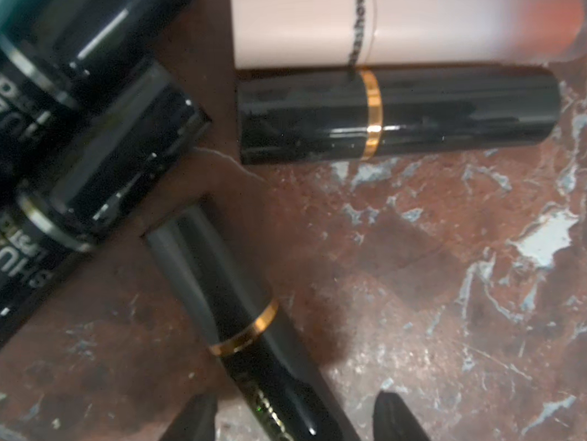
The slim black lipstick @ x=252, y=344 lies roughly 2.4 centimeters from the fingertips.
